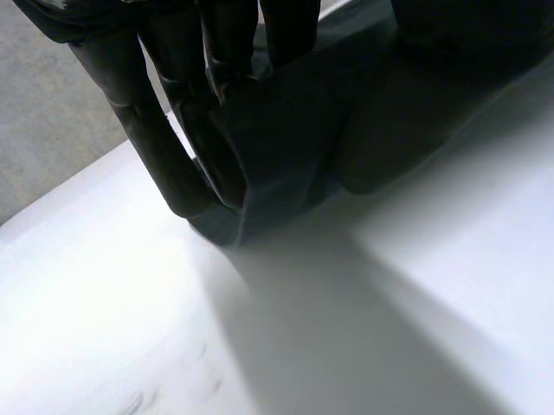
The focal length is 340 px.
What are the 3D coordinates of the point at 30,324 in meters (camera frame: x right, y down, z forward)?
(-0.242, 0.112, 0.330)

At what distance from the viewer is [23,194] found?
0.612 metres

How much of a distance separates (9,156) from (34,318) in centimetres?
38.7

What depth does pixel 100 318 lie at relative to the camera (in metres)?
0.285

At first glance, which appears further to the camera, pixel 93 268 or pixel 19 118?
pixel 19 118

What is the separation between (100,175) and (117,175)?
0.063m

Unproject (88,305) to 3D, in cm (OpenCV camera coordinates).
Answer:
(-17.1, 8.7, 30.6)

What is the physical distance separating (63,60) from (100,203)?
0.283 metres

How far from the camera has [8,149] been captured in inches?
22.66

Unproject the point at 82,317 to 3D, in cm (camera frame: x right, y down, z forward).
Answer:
(-17.2, 9.5, 29.8)

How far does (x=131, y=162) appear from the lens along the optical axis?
532mm

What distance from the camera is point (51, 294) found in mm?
351

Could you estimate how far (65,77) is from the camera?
0.569 metres

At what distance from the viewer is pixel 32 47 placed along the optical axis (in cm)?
53.5

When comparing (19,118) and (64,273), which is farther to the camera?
(19,118)

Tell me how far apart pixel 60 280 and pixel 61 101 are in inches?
14.47

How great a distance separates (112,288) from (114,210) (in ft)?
0.475

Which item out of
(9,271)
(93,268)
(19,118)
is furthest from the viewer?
(19,118)

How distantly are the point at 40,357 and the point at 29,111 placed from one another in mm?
458

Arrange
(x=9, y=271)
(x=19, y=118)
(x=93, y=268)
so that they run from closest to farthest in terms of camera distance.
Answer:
(x=93, y=268) → (x=9, y=271) → (x=19, y=118)

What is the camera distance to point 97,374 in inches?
9.43

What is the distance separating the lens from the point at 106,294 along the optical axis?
0.305 meters

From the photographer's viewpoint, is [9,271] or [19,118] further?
[19,118]
